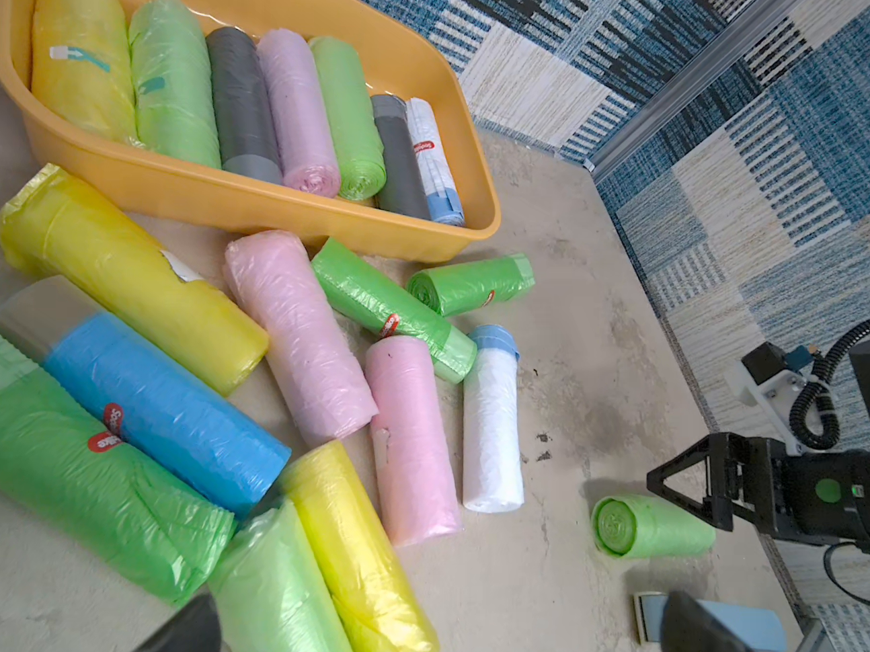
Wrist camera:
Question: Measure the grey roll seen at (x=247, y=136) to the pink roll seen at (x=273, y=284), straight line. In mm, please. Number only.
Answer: 107

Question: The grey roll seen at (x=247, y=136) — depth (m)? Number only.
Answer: 0.312

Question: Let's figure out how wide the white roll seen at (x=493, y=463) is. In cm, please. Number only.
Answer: 4.2

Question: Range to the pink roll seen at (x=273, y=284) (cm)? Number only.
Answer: 28.6

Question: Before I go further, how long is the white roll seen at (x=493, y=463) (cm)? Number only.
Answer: 14.6

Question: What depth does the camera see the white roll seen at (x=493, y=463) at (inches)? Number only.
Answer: 13.4

